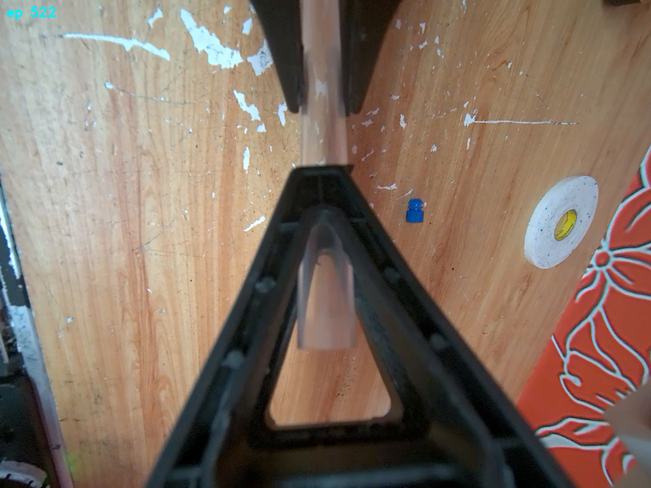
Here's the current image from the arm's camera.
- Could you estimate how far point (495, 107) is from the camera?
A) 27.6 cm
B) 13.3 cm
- A) 27.6 cm
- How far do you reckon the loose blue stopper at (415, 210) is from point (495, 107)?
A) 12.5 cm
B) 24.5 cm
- A) 12.5 cm
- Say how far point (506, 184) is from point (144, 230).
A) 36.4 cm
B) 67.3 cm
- A) 36.4 cm
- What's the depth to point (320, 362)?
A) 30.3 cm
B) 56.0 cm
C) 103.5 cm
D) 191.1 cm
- A) 30.3 cm
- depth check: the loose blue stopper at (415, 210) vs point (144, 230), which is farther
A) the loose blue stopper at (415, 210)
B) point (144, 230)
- A) the loose blue stopper at (415, 210)
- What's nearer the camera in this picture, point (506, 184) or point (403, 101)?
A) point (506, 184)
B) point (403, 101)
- B) point (403, 101)
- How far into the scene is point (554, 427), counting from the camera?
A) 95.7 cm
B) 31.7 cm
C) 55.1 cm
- C) 55.1 cm
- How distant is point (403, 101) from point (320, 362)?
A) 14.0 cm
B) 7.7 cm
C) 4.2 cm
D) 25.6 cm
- D) 25.6 cm
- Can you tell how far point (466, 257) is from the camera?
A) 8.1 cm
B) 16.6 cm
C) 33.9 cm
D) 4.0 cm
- C) 33.9 cm
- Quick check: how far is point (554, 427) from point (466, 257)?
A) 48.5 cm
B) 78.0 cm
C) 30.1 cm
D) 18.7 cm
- A) 48.5 cm
